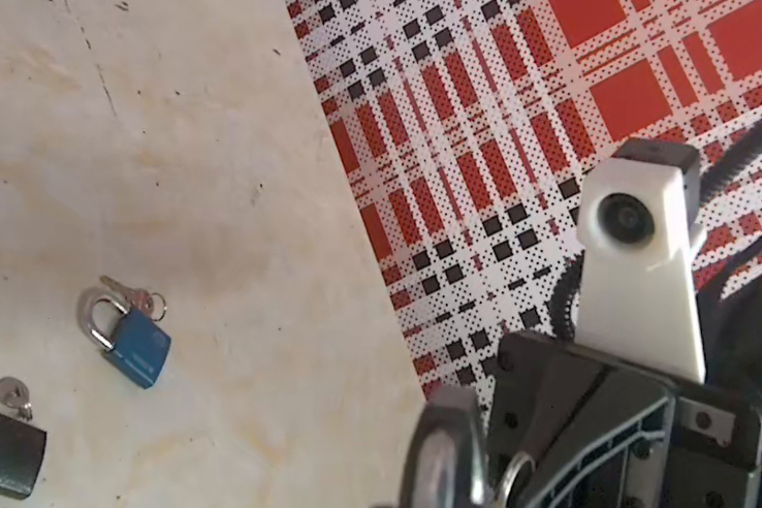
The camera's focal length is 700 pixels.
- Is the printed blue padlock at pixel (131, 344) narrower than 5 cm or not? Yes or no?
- No.
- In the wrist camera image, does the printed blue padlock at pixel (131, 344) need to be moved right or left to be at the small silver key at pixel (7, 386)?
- Left.
